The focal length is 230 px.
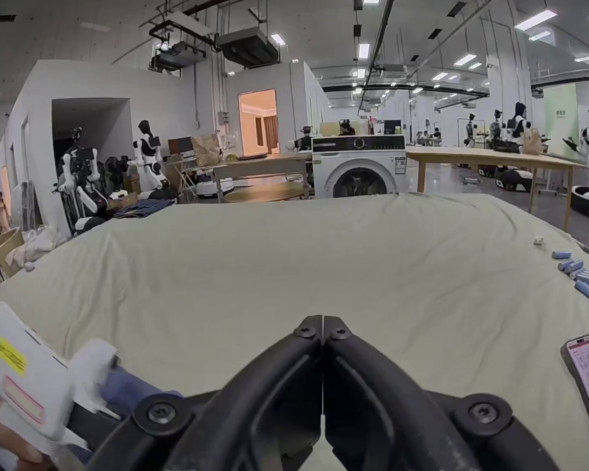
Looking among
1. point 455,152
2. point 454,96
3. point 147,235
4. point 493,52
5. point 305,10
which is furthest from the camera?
point 454,96

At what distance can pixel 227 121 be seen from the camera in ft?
19.91

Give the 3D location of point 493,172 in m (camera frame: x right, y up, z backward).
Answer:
(4.074, 1.243, -3.471)

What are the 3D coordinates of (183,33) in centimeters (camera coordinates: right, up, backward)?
(-304.6, 496.7, -399.1)

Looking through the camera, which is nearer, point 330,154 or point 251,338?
point 251,338

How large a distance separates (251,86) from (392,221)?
662.6 centimetres

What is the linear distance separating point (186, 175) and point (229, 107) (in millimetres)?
2921

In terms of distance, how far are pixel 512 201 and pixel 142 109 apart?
7191 mm

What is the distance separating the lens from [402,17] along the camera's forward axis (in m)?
4.77

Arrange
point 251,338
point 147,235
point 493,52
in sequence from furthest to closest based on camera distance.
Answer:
point 493,52 > point 147,235 > point 251,338

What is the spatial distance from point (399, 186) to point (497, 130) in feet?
14.84

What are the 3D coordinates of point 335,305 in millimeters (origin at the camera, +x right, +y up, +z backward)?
(66, -117, -369)

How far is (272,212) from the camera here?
903mm

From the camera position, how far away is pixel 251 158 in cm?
168.5

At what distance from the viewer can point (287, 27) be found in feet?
19.36

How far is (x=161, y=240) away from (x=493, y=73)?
24.806 feet

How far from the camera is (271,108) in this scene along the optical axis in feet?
20.60

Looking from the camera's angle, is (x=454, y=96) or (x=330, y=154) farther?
(x=454, y=96)

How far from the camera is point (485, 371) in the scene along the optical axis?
18.9cm

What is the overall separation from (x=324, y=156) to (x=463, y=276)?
115.3cm

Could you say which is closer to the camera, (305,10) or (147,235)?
(147,235)

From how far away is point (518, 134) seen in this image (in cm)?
232.9

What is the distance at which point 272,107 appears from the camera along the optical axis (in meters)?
6.21
